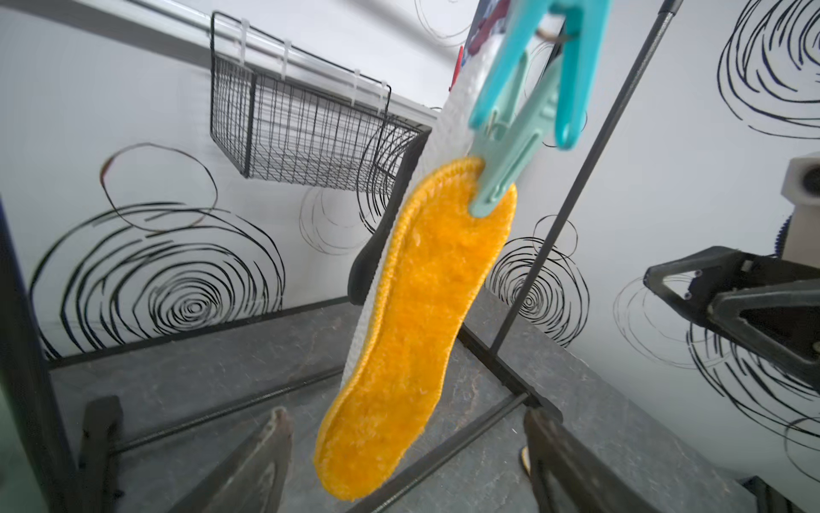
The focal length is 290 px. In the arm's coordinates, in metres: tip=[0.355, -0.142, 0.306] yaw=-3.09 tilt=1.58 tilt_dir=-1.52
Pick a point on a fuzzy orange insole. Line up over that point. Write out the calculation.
Fuzzy orange insole: pixel (411, 320)
Where the gripper would land: below the image
Error right in the image: about 0.001 m
Error up in the image: about 0.047 m
Image right, in the arm's axes = (cos(yaw), sin(yaw)) = (cos(-3.09), sin(-3.09)) = (-0.999, -0.052)
Image up, in the arm's axes = (-sin(yaw), cos(yaw)) = (0.052, -0.999)
Move = error right * image right + error up * image up = 0.001 * (-0.999, -0.052) + 0.047 * (0.052, -0.999) = (0.001, -0.047) m
Goal = tip + move = (0.355, -0.142) + (0.001, -0.047) = (0.356, -0.189) m
Distance to move = sqrt(0.001^2 + (-0.047)^2) = 0.047 m
Lined up to begin with (within 0.02 m)? 0.047 >= 0.02, so no
